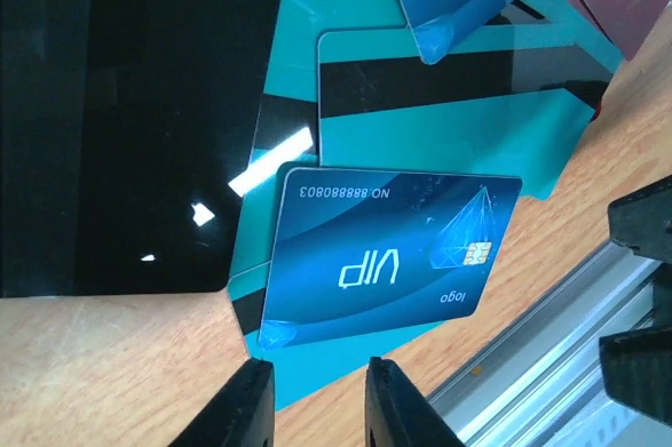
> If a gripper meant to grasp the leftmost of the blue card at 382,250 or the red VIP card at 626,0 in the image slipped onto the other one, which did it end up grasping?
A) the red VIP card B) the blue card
A)
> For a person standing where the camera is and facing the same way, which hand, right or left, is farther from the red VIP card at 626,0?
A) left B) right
A)
